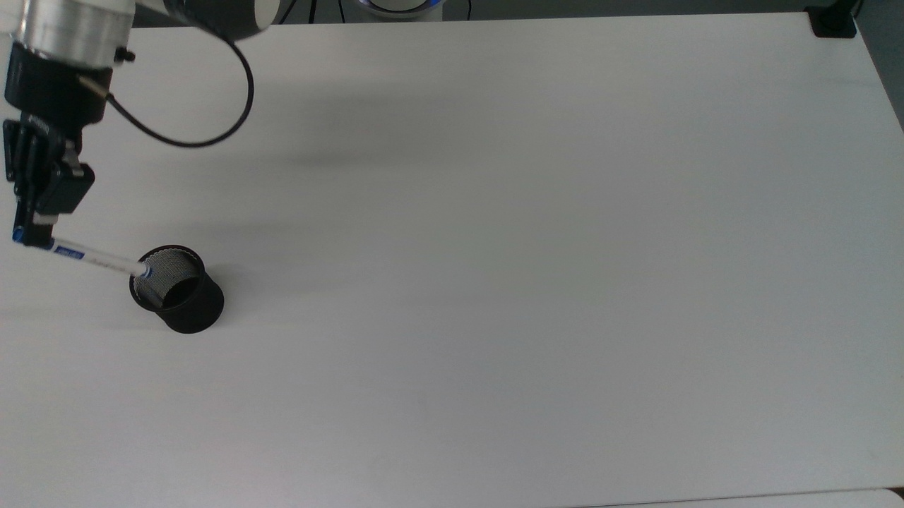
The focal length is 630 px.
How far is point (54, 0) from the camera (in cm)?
48.3
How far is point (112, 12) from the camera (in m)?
0.509
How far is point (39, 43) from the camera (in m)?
0.492
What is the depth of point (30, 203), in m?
0.553
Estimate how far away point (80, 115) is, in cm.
53.2
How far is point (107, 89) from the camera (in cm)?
55.2
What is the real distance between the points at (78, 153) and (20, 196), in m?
0.084
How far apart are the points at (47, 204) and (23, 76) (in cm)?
10.5
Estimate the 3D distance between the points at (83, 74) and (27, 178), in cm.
10.4
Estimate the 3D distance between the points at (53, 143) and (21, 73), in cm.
5.8
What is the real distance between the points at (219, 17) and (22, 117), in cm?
19.6
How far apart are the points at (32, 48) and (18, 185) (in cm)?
13.2
